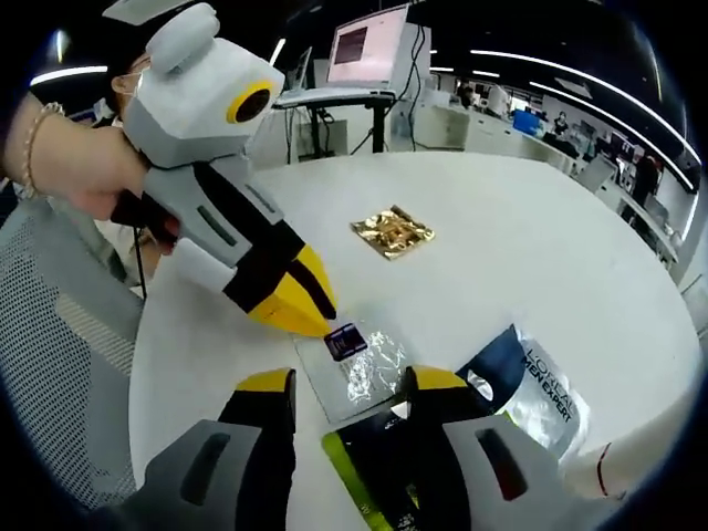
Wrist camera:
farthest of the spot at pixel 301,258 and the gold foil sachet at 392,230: the gold foil sachet at 392,230
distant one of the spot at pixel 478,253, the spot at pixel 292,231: the spot at pixel 478,253
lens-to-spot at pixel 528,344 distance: 0.13 m
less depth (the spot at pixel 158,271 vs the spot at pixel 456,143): the spot at pixel 158,271
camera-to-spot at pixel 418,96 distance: 2.72 m
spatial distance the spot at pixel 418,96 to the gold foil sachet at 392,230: 3.67 m
